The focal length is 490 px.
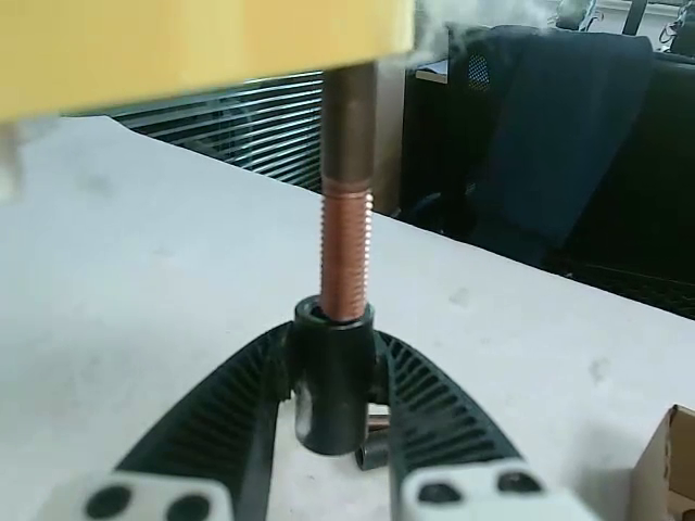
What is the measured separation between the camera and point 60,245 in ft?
1.270

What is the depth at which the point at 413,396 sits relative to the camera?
0.344 feet

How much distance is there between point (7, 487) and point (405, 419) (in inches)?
8.46

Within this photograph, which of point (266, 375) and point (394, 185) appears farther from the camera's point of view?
point (394, 185)

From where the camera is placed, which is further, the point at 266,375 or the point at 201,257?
the point at 201,257

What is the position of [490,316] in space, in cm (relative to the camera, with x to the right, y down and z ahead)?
(10.0, 4.2, 37.4)

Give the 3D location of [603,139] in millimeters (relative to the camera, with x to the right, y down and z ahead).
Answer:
(215, -107, 433)

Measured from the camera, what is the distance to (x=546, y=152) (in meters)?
0.456

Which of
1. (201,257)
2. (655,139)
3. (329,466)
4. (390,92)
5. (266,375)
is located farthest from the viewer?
(390,92)

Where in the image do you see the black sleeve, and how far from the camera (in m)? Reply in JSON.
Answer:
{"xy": [331, 405], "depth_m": 0.121}

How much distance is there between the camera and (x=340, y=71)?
0.094 meters

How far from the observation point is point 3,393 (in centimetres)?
26.0

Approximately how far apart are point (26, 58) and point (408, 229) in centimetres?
43.8

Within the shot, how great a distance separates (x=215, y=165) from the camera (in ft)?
1.877

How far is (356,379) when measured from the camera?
0.394 ft

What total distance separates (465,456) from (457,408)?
0.047ft

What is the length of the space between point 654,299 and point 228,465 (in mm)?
672

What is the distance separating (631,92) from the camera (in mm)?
411
